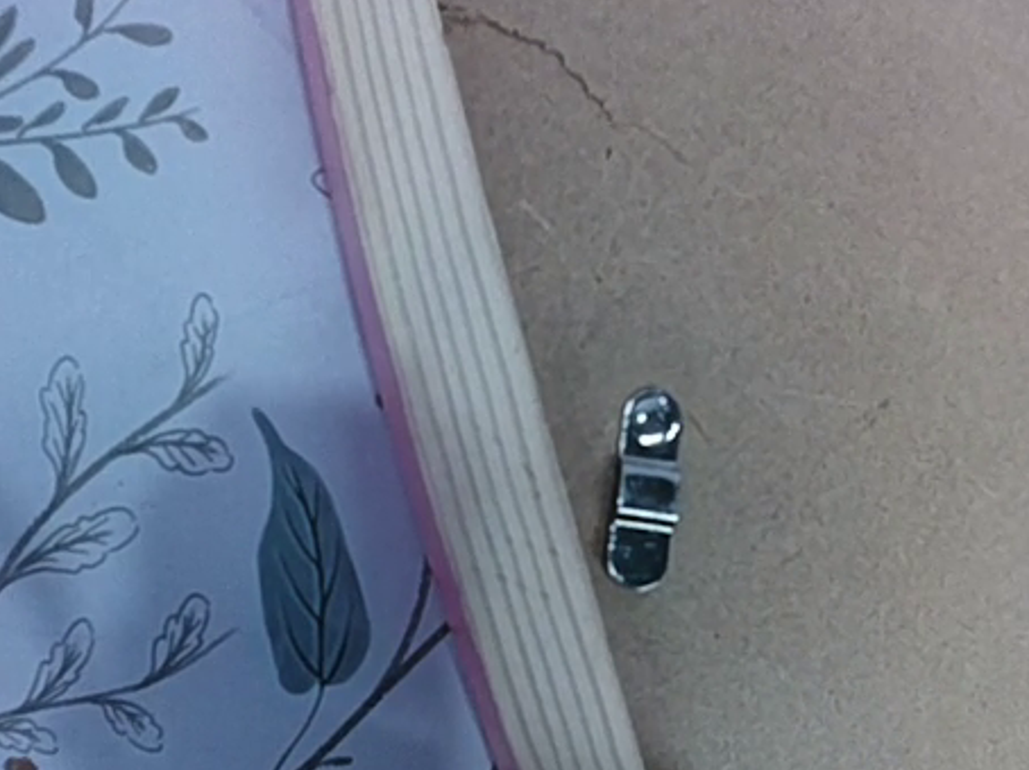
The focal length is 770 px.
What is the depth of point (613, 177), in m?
0.09
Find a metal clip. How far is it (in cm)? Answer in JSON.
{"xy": [649, 478], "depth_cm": 9.1}
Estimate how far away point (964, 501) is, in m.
0.11
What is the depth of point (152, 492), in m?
0.08
